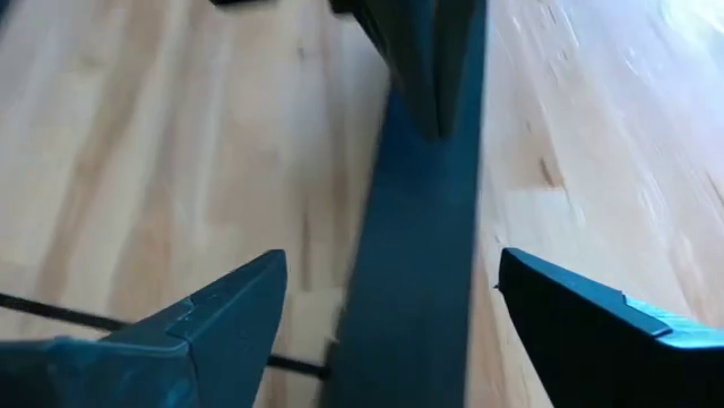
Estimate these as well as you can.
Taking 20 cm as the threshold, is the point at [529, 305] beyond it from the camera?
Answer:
No.
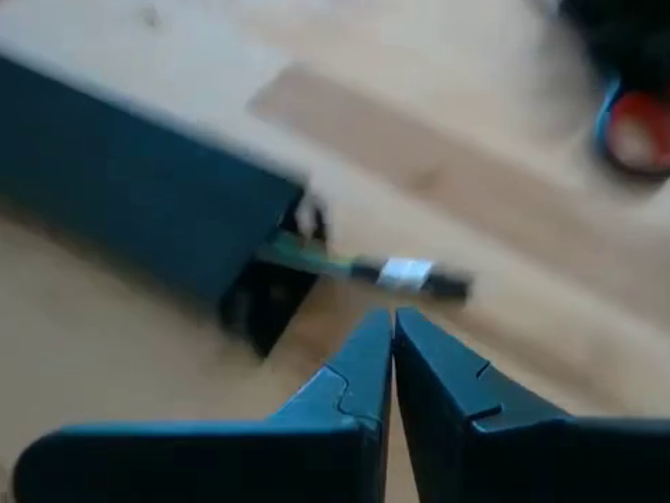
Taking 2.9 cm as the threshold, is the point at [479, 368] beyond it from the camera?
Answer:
Yes.
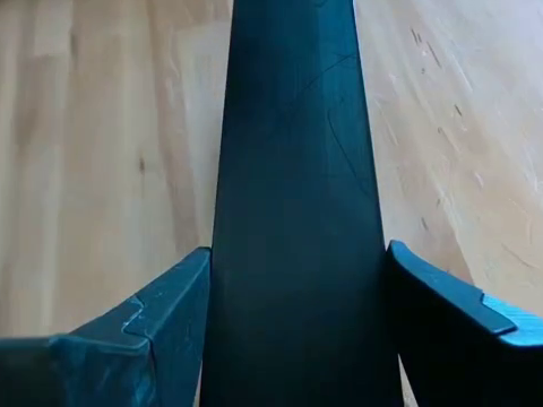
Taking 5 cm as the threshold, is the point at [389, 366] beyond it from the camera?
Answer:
Yes.
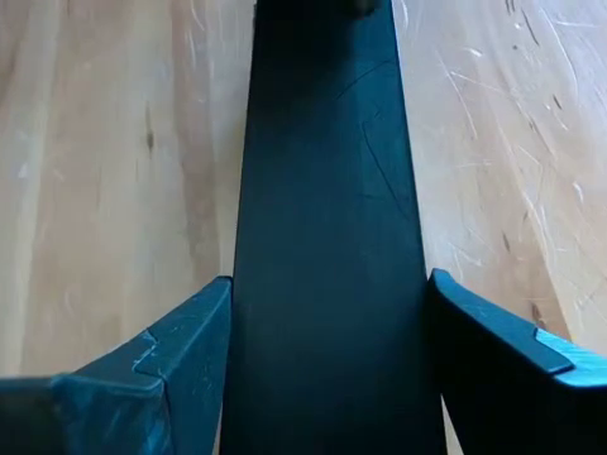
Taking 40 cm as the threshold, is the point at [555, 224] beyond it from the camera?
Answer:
No.
